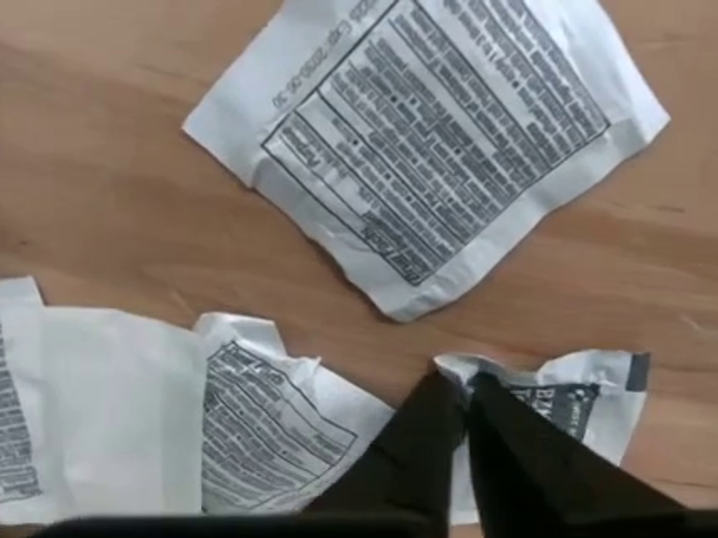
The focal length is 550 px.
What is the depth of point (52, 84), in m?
0.079
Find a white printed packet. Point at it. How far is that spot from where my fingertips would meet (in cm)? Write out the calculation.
Where the fingertips would meet: at (467, 396), depth ≈ 10.9 cm
White printed packet: at (296, 421), depth ≈ 11.0 cm
Forward = object depth - fingertip depth = 11.0 - 10.9 = 0.1 cm
Right of the fingertips ≈ -3.5 cm
Down from the fingertips ≈ 0.5 cm
Straight-line distance = sqrt(forward^2 + right^2 + down^2) = sqrt(0.1^2 + (-3.5)^2 + 0.5^2) = 3.5 cm
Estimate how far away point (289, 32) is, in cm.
7.6
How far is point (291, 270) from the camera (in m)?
0.095
